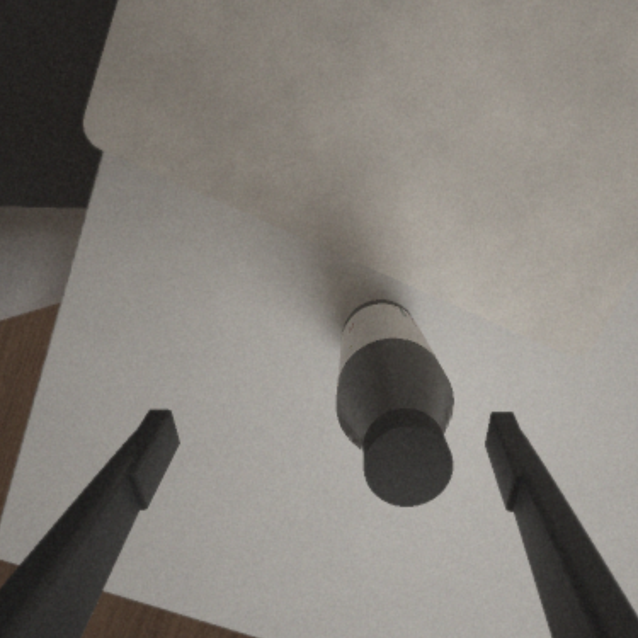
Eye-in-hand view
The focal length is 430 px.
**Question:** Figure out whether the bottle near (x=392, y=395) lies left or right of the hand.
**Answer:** My answer: right.

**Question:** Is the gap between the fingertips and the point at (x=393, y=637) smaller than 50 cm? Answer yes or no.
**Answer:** yes

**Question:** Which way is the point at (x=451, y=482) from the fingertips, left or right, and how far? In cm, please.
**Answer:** That's 7.6 cm right.

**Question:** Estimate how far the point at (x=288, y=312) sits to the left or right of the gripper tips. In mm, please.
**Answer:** Around 41 mm left.

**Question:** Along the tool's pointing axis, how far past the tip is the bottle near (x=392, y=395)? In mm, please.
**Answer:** Roughly 18 mm ahead of the tips.

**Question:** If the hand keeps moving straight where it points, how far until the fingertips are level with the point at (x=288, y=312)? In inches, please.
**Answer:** 5.7 in forward.

